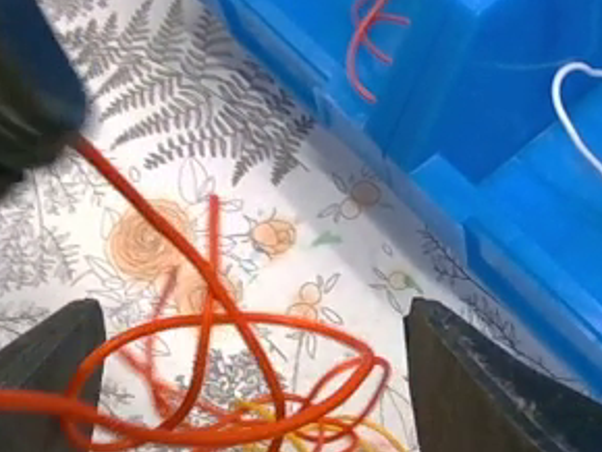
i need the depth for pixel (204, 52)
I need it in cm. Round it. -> 40 cm
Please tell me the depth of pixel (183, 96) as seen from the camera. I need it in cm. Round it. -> 40 cm
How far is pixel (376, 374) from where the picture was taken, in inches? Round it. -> 13 in
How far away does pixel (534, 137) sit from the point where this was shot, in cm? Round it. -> 35 cm
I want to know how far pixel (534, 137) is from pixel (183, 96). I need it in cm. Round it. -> 16 cm
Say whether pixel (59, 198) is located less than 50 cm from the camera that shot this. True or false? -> true
